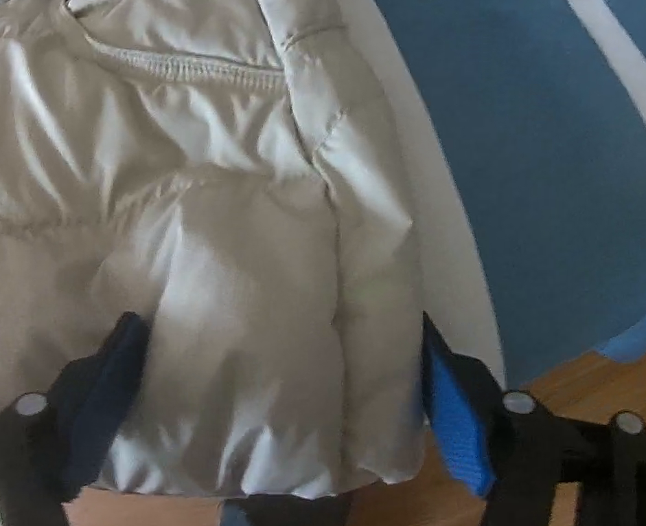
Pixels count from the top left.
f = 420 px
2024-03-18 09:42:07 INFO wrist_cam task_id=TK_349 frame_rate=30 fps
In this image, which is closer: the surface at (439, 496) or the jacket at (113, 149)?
The jacket at (113, 149)
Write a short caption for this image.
Gripper reaching towards a pale padded jacket
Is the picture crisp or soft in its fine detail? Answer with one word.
Soft
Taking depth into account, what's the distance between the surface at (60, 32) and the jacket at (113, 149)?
7.7 cm
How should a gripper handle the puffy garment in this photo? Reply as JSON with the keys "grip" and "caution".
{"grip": "pinch a fold of the fabric near the hem", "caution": "pull gently so the seams and thin shell don't tear"}
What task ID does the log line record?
The log line records the task ID TK_349.
